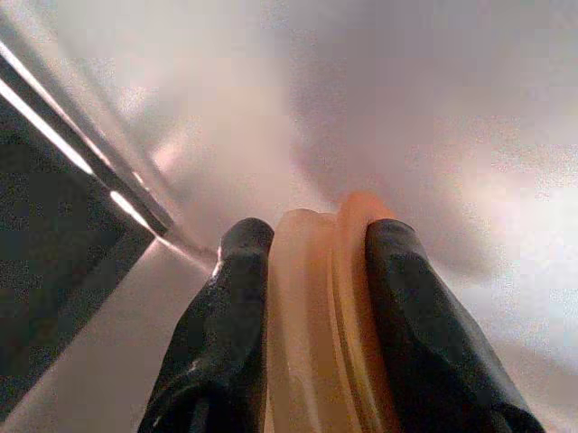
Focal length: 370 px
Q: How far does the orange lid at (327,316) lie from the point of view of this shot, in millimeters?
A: 69
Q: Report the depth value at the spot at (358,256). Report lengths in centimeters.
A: 8.0
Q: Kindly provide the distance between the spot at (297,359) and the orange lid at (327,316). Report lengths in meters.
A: 0.010
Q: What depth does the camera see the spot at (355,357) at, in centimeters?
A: 6.3
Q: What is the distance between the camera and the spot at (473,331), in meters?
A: 0.059
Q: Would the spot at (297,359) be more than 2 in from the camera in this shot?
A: Yes
